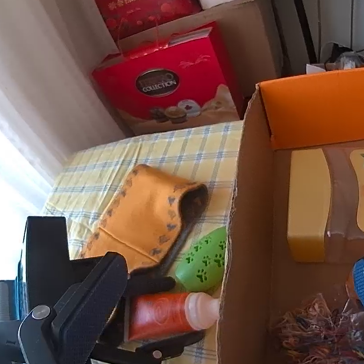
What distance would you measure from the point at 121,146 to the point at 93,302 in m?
0.389

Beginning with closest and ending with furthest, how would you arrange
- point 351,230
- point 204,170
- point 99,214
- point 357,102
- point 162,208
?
point 351,230
point 357,102
point 162,208
point 204,170
point 99,214

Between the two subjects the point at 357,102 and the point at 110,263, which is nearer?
the point at 110,263

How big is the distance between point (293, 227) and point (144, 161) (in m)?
0.272

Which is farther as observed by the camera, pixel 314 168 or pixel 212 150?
pixel 212 150

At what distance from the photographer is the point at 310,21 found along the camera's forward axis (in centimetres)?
71.9

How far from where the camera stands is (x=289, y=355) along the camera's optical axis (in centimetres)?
16.2

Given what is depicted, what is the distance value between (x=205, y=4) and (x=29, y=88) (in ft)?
1.427

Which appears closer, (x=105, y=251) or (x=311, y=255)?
(x=311, y=255)

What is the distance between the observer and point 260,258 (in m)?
0.205

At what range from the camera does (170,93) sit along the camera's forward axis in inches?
24.64

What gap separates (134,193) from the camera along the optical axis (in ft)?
1.142

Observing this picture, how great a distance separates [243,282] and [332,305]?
0.078 m

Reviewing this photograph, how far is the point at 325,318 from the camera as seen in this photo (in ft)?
0.551

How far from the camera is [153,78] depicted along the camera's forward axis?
23.64 inches

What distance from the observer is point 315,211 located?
0.178 m

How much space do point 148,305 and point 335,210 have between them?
173 mm

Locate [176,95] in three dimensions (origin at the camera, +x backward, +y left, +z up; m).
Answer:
(-0.626, 0.018, 0.204)

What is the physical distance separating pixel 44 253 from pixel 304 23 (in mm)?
791

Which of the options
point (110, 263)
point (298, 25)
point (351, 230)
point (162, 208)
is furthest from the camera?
point (298, 25)

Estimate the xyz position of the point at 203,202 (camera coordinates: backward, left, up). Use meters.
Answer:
(-0.311, -0.024, -0.023)

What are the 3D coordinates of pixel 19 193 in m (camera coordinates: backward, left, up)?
(-0.519, 0.357, -0.025)

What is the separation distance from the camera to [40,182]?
0.519m
